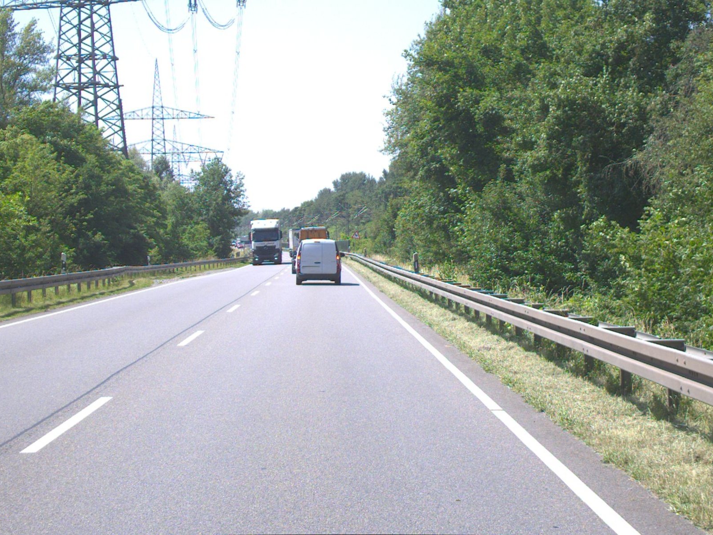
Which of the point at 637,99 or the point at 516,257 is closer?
the point at 637,99

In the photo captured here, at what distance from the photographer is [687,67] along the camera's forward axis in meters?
34.6

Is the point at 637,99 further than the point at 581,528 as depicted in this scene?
Yes

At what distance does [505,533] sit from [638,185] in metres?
28.3

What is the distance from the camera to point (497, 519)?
8521 mm

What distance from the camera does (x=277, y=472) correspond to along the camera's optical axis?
10199 mm

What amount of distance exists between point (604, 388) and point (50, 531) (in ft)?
25.9

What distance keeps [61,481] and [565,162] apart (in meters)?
29.2

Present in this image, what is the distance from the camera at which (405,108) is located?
230 feet

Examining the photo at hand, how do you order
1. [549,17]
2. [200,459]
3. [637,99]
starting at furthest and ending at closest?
[549,17] → [637,99] → [200,459]

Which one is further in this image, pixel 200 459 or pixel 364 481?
pixel 200 459

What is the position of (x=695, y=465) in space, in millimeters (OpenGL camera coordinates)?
(2237, -1298, -10091)

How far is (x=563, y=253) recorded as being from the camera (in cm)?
4282

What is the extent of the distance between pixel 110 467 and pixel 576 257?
33.1 m

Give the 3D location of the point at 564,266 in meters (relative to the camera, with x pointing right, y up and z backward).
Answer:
(5.75, 0.01, -42.15)

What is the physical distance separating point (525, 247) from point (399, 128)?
2791 cm

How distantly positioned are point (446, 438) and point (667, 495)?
10.1ft

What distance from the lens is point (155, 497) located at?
923 centimetres

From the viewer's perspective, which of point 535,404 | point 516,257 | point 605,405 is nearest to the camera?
point 605,405

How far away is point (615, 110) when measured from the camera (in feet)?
118

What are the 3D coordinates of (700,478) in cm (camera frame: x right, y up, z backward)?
(214, -130, -953)

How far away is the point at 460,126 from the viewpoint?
183 ft

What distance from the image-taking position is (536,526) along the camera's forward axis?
8.25 meters
